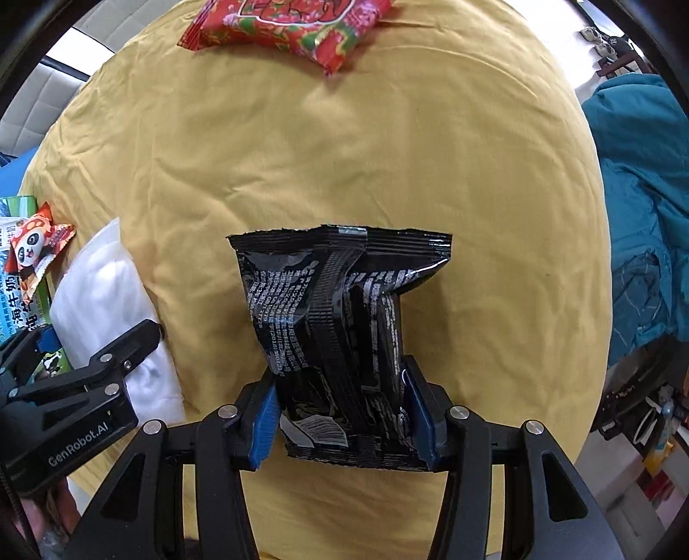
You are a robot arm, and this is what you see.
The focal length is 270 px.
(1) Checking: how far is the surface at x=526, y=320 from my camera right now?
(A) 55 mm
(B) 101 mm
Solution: B
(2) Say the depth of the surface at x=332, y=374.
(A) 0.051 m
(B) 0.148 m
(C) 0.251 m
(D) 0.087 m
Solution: D
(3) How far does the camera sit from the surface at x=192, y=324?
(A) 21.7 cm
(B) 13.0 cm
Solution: B
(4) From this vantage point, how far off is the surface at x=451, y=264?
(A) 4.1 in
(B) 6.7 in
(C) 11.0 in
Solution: A
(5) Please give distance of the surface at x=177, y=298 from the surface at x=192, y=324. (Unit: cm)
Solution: 1.7 cm
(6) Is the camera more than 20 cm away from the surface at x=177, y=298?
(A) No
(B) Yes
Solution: A
